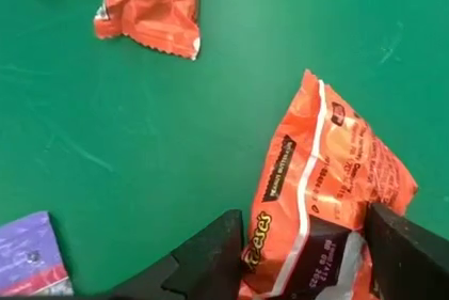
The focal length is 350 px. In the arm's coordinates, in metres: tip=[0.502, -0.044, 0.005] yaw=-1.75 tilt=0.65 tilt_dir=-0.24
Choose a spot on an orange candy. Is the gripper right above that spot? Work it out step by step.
Orange candy: at (325, 209)
Spot straight below the gripper: (305, 232)
Error right in the image ≈ 0.003 m
Error up in the image ≈ 0.005 m
Image right, in the arm's axes = (cos(yaw), sin(yaw)) = (cos(-1.75), sin(-1.75)) = (-0.178, -0.984)
Image up, in the arm's axes = (-sin(yaw), cos(yaw)) = (0.984, -0.178)
Move = error right · image right + error up · image up = 0.003 · (-0.178, -0.984) + 0.005 · (0.984, -0.178) = (0.004, -0.004) m
Target = tip + move = (0.502, -0.044) + (0.004, -0.004) = (0.506, -0.048) m
Distance to move = √(0.004² + (-0.004)²) = 0.006 m
Lined up (within 0.02 m)? 0.006 < 0.02, so yes
